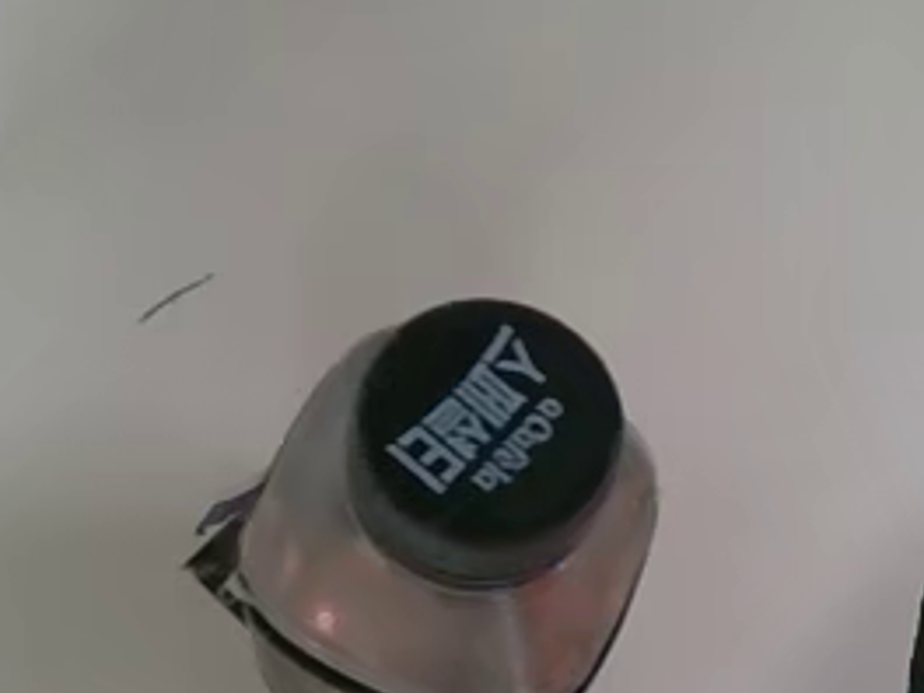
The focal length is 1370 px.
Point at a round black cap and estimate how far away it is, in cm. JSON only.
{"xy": [488, 421], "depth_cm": 18.9}
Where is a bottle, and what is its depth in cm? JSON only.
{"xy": [449, 526], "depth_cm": 18.4}
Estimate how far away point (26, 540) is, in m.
0.343
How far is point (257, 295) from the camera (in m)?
0.373
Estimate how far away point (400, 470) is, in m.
0.185
